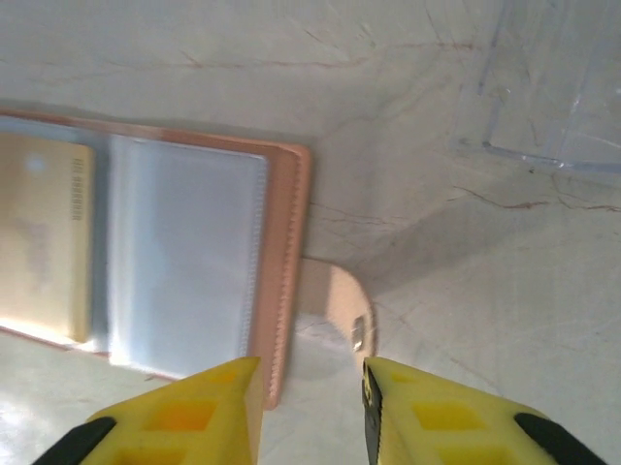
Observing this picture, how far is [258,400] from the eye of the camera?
0.091 meters

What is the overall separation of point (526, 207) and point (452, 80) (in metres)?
0.048

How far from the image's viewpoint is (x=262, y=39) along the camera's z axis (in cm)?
13.4

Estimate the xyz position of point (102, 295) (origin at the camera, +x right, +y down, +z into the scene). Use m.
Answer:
(-0.090, 0.028, 0.168)

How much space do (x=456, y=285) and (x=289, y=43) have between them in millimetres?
103

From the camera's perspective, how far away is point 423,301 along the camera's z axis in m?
0.137

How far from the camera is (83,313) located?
0.171 metres

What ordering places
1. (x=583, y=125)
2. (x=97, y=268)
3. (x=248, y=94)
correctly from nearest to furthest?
(x=583, y=125)
(x=248, y=94)
(x=97, y=268)

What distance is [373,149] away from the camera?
13.2 centimetres

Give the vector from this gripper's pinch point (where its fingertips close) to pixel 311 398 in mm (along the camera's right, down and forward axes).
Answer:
(1, 32, 61)

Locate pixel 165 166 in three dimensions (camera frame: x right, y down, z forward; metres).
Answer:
(-0.056, -0.027, 0.150)

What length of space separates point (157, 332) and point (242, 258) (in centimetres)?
5.4

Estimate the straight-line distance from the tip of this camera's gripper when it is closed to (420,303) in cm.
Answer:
6.0

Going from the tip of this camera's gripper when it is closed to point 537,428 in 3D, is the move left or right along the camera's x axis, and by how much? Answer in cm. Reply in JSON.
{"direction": "right", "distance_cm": 3.5}

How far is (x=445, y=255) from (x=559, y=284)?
0.123 feet

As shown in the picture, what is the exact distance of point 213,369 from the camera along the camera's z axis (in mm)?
83

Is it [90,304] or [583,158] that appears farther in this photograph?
[90,304]

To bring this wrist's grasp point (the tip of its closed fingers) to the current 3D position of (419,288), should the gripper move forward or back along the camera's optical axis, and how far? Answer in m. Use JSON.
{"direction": "forward", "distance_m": 0.044}

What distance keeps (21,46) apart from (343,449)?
213mm

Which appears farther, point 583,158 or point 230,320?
point 230,320

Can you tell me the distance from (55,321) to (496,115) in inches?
7.85

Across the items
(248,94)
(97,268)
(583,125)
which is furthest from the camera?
(97,268)

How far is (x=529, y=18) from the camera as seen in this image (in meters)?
0.115

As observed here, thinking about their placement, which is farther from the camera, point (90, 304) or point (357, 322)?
point (90, 304)

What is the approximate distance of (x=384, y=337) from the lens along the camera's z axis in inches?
5.61

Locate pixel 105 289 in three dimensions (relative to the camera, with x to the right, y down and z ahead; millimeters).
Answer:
(-88, 24, 166)

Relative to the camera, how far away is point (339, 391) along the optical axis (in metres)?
0.151
